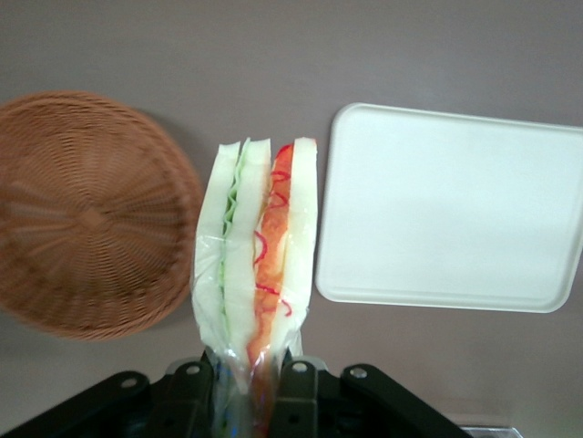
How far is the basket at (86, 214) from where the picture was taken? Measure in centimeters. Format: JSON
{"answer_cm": 44.8}

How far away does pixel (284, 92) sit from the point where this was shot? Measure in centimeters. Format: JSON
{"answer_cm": 44.3}

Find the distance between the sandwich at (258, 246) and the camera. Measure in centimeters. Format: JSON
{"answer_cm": 12.6}

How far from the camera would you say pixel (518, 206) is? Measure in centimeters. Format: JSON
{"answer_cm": 49.2}

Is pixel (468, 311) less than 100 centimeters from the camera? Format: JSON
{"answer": true}

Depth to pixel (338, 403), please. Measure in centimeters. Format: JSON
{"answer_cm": 10.4}

